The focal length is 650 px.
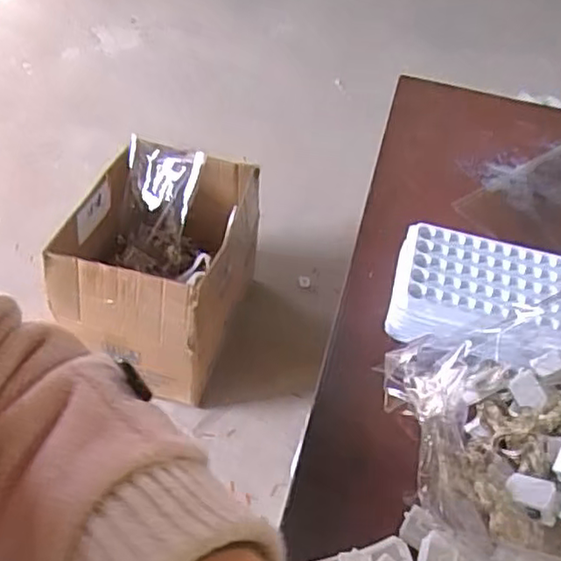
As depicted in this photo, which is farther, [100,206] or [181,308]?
[100,206]

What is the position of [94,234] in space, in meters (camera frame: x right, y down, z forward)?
(-0.372, -0.091, 1.314)

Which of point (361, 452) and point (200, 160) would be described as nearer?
point (361, 452)

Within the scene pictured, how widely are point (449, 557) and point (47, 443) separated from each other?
0.711 feet

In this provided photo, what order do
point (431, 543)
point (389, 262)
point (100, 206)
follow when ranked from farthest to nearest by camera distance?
point (100, 206), point (389, 262), point (431, 543)

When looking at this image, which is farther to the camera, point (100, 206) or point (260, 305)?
point (260, 305)

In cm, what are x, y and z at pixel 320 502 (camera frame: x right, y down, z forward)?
(2.4, 13.3, 38.9)

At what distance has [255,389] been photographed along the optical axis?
4.359ft

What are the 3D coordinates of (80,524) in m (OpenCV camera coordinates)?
(-0.077, 0.094, 0.251)

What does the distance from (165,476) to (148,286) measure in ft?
2.755

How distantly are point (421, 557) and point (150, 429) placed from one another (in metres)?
0.171

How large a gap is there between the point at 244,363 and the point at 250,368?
0.062 feet

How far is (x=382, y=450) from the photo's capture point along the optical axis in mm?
403

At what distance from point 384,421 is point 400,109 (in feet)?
1.358

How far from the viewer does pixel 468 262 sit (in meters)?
0.494

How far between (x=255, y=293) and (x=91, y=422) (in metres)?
1.153

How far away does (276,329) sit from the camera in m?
1.377

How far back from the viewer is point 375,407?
1.406 feet

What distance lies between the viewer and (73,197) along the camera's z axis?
1.716 m

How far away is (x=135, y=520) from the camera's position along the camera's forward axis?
0.243m

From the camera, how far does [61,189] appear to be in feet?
5.647

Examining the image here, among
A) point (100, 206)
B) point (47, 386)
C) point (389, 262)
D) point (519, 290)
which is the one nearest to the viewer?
point (47, 386)

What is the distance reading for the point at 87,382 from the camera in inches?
11.93
